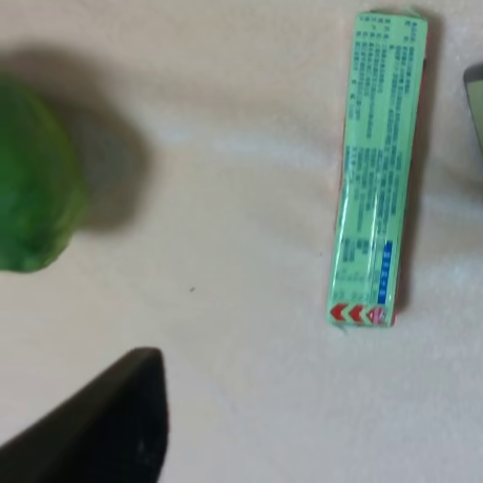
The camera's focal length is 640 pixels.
Input: What's the minimum gripper opening that fits around the box at (x=375, y=167)? [m] Digits only.
Output: 0.027
Input: Distance of the box at (x=375, y=167) from the lens? [m] Digits only.
Output: 0.255
Input: How long is the box at (x=375, y=167)? [m] Digits only.
Output: 0.126
